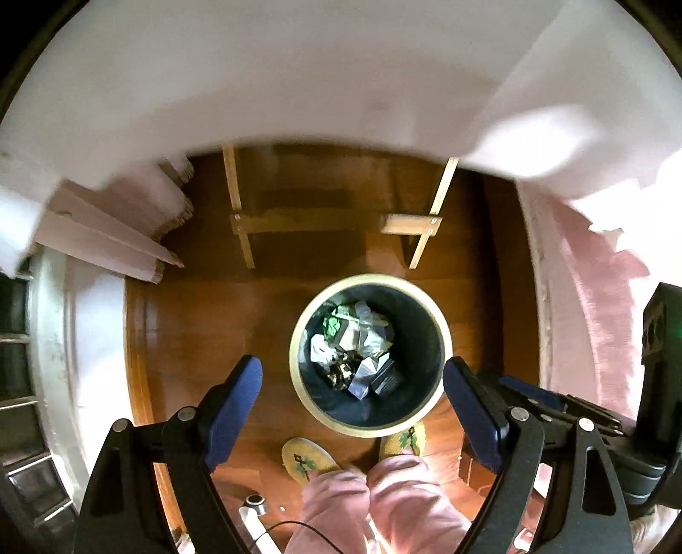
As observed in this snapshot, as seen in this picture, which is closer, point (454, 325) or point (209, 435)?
point (209, 435)

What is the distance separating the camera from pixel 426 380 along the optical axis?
1.283 feet

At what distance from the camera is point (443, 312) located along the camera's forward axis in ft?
2.04

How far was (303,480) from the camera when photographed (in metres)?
0.46

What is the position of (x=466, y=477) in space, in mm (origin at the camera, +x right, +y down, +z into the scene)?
(311, 509, 533)

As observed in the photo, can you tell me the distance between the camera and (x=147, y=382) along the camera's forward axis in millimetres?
485

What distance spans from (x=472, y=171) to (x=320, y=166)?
0.47 meters

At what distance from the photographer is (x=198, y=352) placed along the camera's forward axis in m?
0.53

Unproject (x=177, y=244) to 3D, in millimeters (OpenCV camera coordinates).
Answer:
(-435, -116, 545)

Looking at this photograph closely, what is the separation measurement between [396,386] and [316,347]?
165mm

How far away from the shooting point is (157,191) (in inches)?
15.11

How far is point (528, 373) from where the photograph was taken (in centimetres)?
43.1

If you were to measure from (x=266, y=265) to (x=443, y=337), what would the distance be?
16.15 inches

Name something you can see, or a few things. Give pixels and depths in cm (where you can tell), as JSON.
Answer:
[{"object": "slippers", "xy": [308, 459], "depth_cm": 48.1}, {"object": "trousers", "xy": [371, 503]}, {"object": "floor", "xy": [213, 324], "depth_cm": 54.1}, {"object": "wastebasket", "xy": [370, 356], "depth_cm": 46.1}]

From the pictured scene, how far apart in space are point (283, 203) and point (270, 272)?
173mm

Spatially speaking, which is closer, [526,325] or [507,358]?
[526,325]

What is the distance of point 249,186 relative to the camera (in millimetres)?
593

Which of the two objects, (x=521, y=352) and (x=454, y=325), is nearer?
(x=521, y=352)
